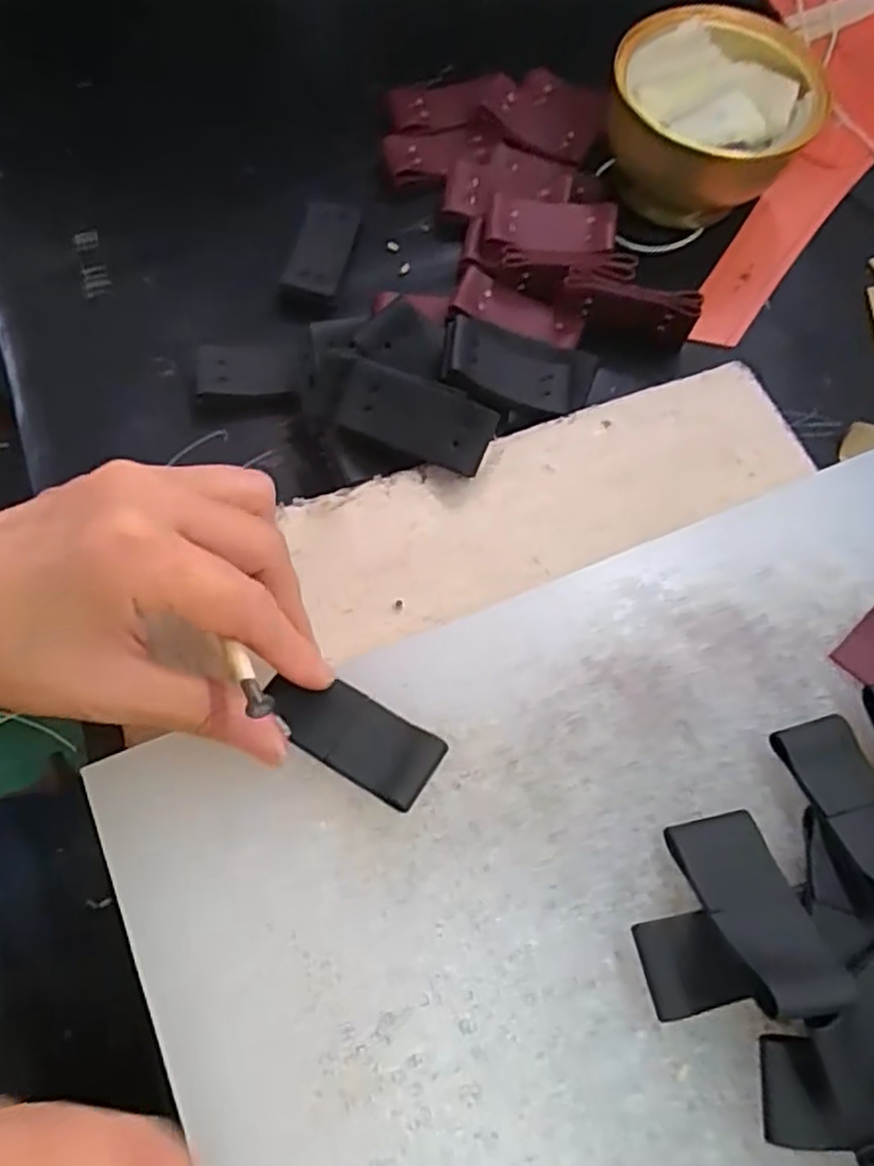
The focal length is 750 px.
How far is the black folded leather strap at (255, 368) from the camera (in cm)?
34.8
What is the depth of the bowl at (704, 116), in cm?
36.8
